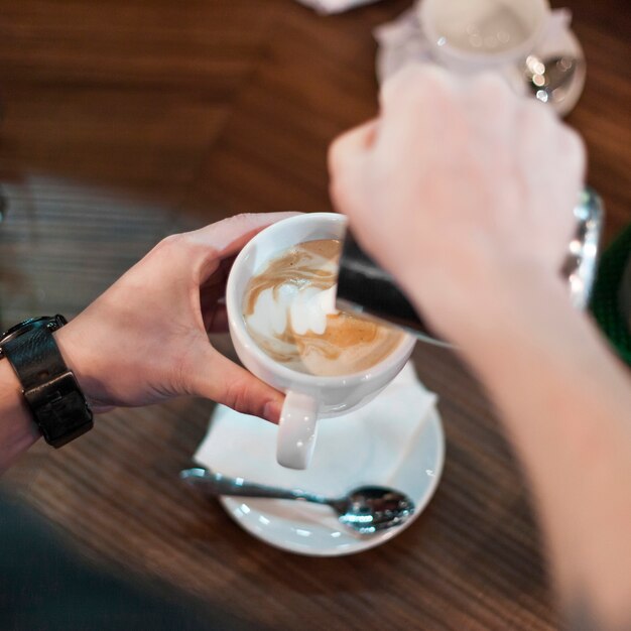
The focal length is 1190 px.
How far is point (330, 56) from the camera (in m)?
0.87
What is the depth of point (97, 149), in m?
0.84
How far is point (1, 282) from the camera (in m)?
0.79
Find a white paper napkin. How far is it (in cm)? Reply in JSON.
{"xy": [335, 446], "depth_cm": 69.4}
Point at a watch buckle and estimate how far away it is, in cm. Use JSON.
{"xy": [58, 408], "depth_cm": 64.9}
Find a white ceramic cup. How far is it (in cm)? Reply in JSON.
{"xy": [284, 378], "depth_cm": 58.7}
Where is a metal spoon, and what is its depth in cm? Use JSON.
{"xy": [347, 508], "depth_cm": 67.0}
